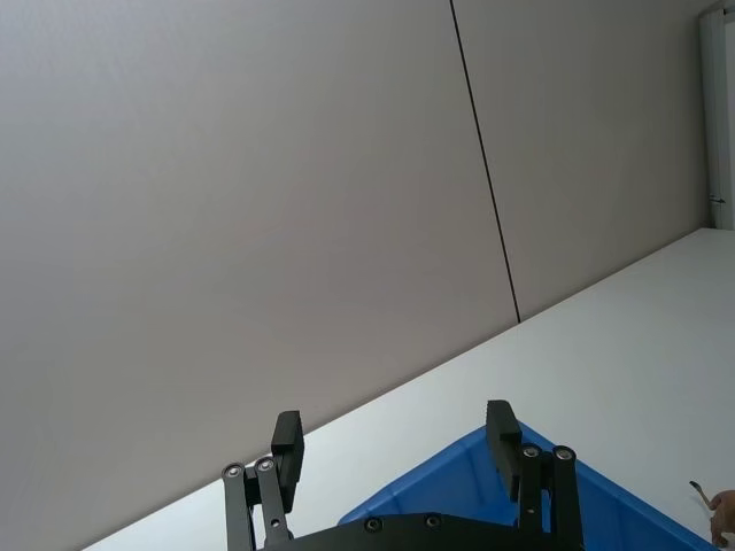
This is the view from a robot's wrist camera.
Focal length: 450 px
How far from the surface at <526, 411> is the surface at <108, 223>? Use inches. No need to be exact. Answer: 19 inches.
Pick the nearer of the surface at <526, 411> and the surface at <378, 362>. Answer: The surface at <526, 411>.
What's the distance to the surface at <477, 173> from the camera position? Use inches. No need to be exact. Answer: 25 inches.
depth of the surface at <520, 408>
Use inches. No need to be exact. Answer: 20 inches.
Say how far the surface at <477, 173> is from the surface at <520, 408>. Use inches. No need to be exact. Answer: 12 inches.
